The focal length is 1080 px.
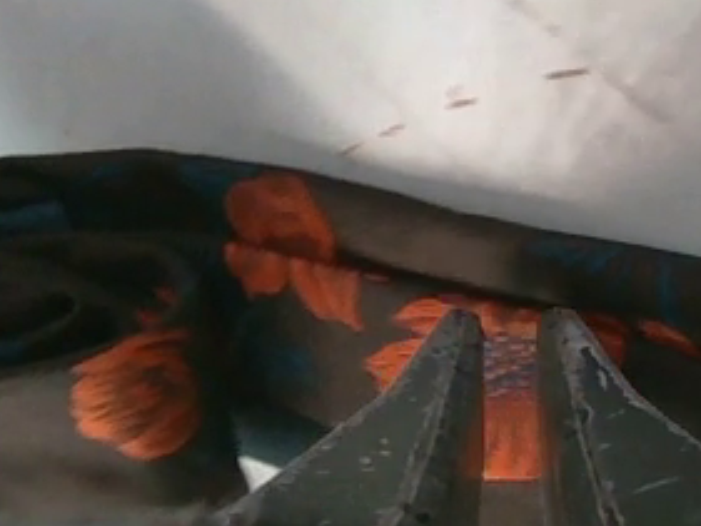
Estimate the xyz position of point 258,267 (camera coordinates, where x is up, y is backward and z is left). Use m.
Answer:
(-0.001, -0.183, 0.014)

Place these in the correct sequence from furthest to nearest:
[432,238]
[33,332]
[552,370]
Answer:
[33,332]
[432,238]
[552,370]

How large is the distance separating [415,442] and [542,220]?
0.062m

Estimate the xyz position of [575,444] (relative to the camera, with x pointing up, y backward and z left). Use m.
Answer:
(-0.016, -0.094, -0.020)

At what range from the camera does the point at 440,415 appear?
103mm

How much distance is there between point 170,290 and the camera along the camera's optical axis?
185 mm

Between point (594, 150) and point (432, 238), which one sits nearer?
point (594, 150)

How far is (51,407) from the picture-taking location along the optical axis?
17.7 cm

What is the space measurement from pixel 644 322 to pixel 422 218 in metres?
0.039

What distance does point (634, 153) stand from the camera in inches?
5.29

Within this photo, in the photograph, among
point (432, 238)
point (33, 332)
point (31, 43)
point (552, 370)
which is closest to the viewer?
point (552, 370)

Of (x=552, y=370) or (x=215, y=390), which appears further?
(x=215, y=390)

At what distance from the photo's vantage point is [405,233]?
163mm

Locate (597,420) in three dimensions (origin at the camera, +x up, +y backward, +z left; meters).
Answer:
(-0.015, -0.099, -0.023)

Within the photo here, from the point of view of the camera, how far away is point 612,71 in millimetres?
131

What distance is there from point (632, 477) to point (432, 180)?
0.083 m

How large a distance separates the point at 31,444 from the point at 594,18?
0.368 feet

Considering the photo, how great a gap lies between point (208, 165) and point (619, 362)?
82 mm

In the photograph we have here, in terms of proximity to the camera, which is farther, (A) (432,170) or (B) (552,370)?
(A) (432,170)

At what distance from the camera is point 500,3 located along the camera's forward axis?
13.8 cm

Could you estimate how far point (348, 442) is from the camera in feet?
0.322

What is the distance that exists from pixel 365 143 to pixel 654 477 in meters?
0.093

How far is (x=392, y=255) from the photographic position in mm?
166
